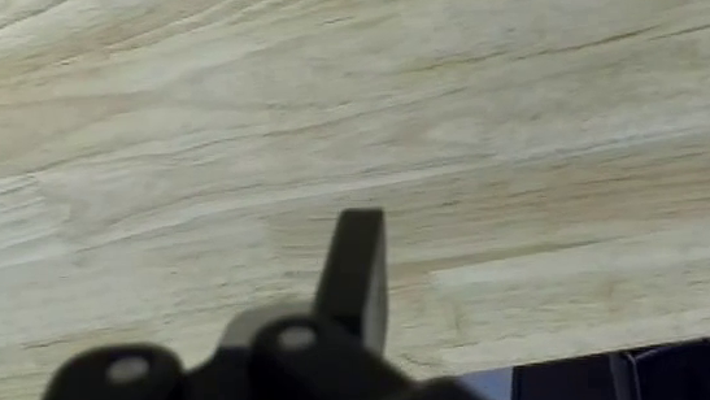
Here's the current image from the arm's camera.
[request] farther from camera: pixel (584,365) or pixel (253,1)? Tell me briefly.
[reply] Farther: pixel (584,365)
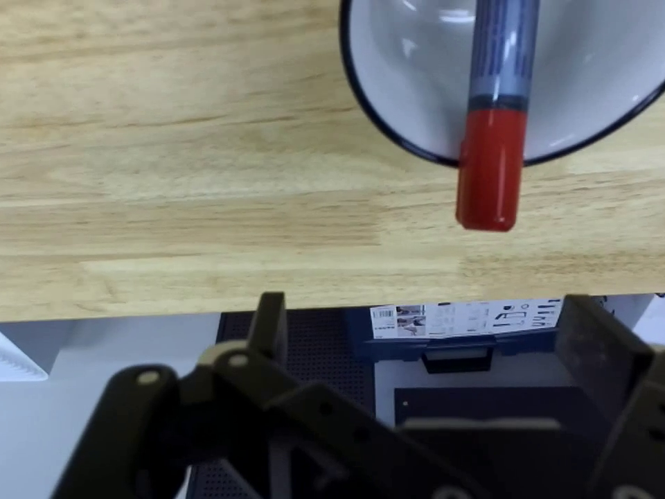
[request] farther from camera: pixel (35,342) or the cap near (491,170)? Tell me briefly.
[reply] Farther: pixel (35,342)
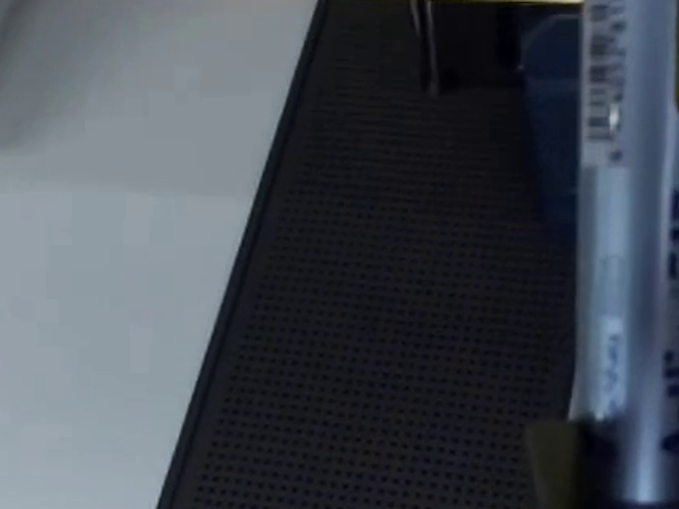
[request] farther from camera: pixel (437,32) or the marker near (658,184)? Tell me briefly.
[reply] Farther: pixel (437,32)
